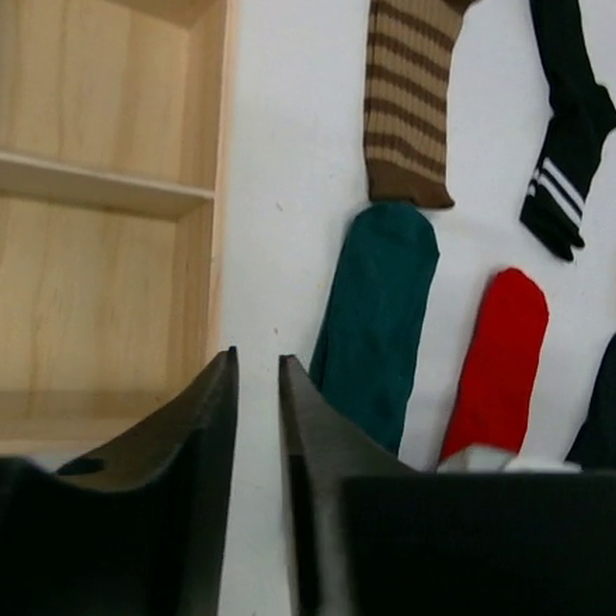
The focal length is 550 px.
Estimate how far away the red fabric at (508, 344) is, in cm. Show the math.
True size: about 14.3 cm
Edge pixels: (483, 444), (526, 276)
Size in the image = sqrt((526 - 483)^2 + (444 - 276)^2) = 173 px
Depth = focal length * true size / size in the image = 550 * 14.3 / 173 = 45.5 cm
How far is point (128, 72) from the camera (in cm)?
28.6
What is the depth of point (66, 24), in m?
0.269
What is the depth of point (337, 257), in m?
0.359
